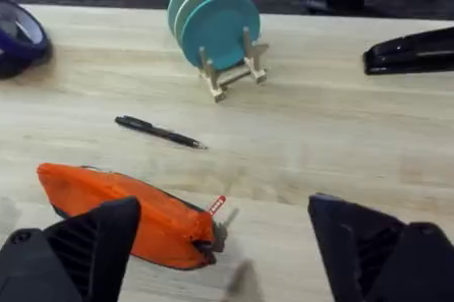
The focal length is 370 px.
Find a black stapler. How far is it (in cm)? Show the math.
Position in the image: (441, 46)
Endpoints: (439, 29), (441, 71)
Apparent span = sqrt((441 - 439)**2 + (71 - 29)**2) = 42 px
True span ~ 5.9 cm
Depth = focal length * true span / apparent span = 370 * 5.9 / 42 = 52.0 cm
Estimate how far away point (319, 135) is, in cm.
50.4
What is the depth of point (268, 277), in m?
0.444
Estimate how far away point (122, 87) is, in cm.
57.5
